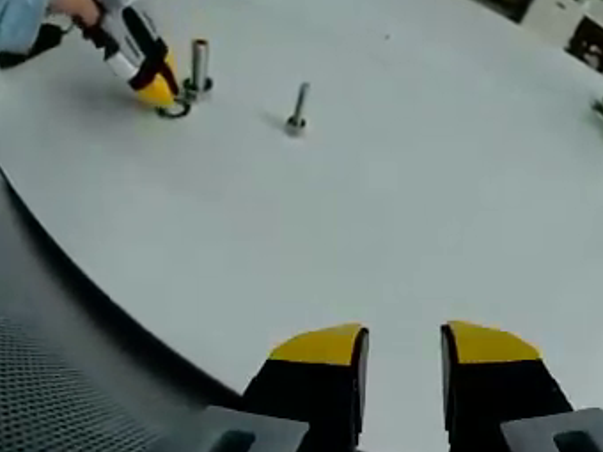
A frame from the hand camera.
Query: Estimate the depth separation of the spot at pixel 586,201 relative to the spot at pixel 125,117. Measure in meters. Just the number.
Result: 0.057
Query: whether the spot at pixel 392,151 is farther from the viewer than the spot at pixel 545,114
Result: No
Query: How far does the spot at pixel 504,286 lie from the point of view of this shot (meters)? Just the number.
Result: 0.317
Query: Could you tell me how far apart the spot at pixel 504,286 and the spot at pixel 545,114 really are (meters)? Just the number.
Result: 0.425
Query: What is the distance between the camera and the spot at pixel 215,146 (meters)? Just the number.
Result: 0.361
